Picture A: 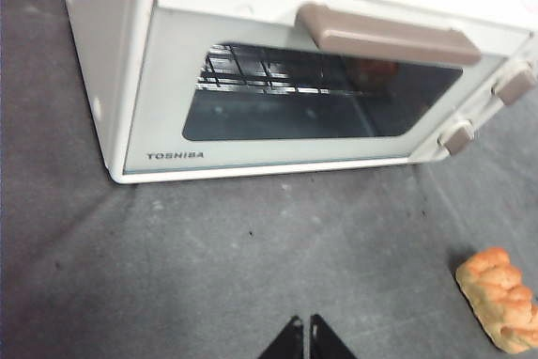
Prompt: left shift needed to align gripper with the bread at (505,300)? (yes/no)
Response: No.

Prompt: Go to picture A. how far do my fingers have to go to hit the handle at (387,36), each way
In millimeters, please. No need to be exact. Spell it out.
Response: Right by forty-five millimetres, up by eighty-seven millimetres, forward by one hundred forty-eight millimetres.

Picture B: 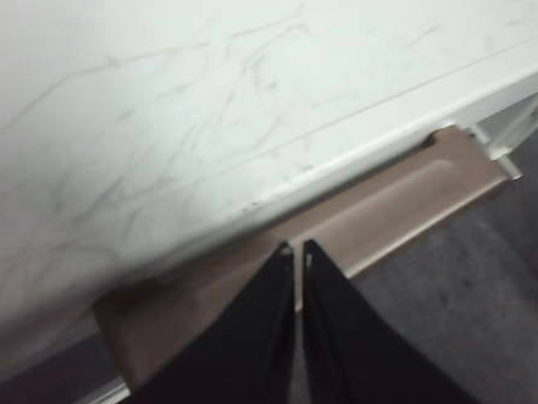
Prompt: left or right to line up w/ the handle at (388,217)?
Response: Right.

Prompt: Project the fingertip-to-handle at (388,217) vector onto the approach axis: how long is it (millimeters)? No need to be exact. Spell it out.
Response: Thirty-three millimetres.

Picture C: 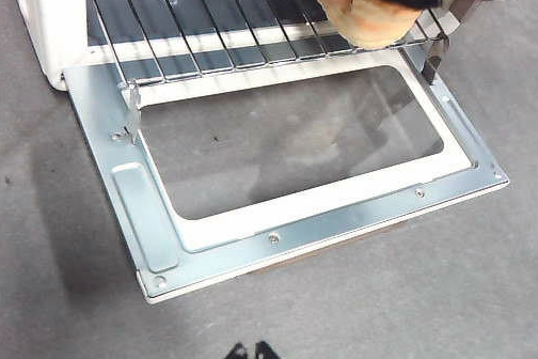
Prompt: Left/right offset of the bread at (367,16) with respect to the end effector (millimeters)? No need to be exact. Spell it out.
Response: Right by seventy millimetres.

